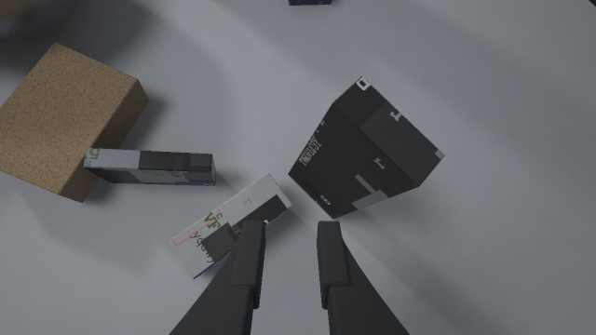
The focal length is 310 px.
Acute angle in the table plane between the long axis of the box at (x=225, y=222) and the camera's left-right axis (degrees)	38
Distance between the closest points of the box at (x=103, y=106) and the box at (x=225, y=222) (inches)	3.4
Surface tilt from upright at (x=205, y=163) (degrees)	89
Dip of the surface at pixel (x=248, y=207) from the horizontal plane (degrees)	0
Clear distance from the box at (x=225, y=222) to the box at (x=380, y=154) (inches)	1.0
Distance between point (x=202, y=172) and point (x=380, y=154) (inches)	5.4
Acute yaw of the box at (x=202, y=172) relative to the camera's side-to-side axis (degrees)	1
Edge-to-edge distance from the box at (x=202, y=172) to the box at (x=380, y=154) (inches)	2.6
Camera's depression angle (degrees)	71
